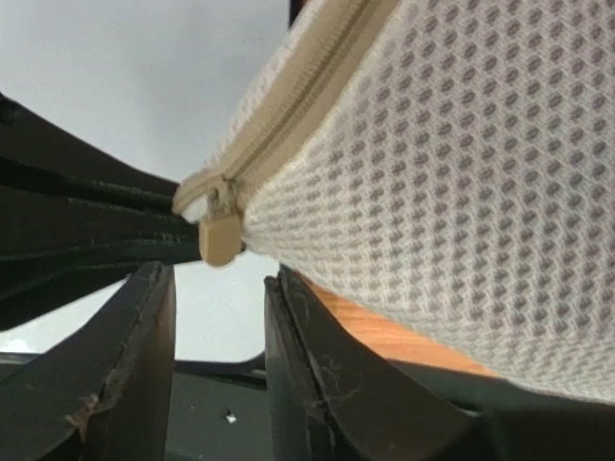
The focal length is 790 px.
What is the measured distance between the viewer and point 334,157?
0.126 metres

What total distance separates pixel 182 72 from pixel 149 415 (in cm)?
24.1

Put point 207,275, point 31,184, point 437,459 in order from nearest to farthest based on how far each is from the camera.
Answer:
point 437,459, point 31,184, point 207,275

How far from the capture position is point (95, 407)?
0.077 m

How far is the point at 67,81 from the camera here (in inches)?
13.01

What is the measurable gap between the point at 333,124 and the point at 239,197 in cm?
2.0

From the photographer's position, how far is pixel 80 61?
12.95 inches

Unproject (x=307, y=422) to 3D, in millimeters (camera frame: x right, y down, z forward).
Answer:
(0, 18, 76)

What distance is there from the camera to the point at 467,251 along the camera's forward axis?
0.134 meters

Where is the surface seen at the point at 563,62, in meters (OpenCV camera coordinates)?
(0.040, -0.027, 0.128)

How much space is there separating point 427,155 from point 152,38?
230 mm

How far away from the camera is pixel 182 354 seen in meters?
0.370

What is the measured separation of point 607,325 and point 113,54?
247mm

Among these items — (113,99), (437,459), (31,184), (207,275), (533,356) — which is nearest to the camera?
(437,459)

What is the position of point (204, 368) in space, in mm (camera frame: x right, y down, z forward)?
(-51, 67, 388)

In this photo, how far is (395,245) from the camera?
133 mm

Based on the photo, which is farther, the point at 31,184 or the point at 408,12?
the point at 31,184

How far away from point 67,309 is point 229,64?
0.453 ft

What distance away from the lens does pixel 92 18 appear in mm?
324

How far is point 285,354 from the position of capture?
99mm

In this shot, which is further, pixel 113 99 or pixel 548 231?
pixel 113 99

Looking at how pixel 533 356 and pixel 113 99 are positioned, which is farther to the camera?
pixel 113 99
